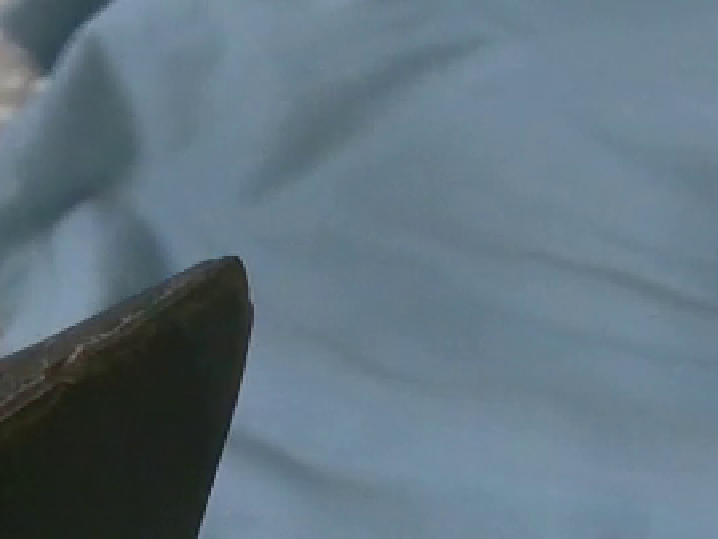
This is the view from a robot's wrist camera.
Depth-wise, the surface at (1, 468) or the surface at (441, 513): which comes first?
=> the surface at (1, 468)
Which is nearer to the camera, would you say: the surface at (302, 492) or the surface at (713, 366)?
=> the surface at (713, 366)
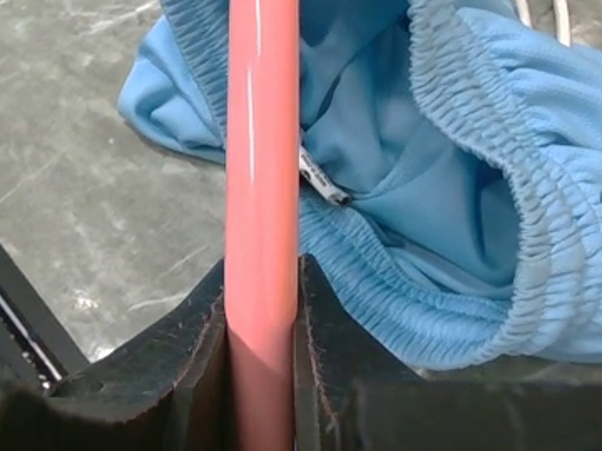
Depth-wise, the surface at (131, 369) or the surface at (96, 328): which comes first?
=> the surface at (131, 369)
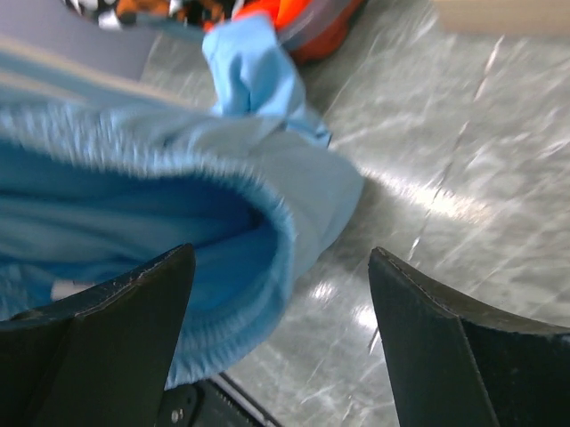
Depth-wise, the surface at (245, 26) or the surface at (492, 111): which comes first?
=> the surface at (492, 111)
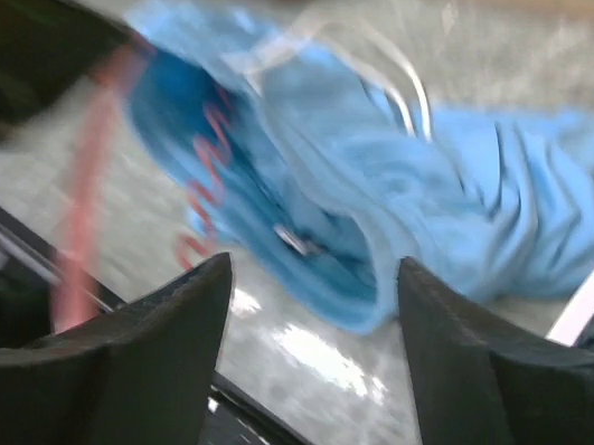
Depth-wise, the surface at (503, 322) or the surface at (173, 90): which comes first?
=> the surface at (503, 322)
